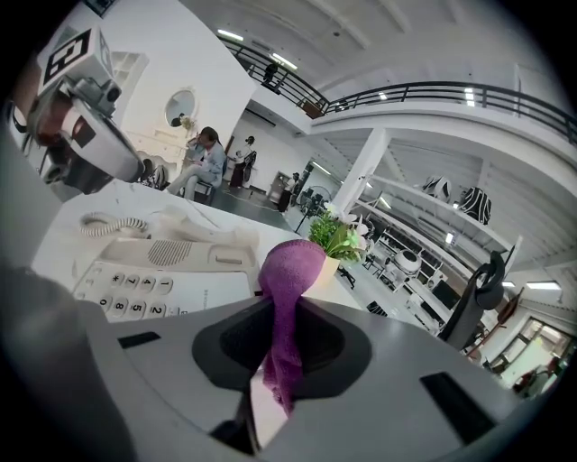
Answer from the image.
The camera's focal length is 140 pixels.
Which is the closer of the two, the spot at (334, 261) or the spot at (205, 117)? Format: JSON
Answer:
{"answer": "spot at (334, 261)"}
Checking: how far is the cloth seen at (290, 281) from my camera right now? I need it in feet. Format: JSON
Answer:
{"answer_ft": 0.3}
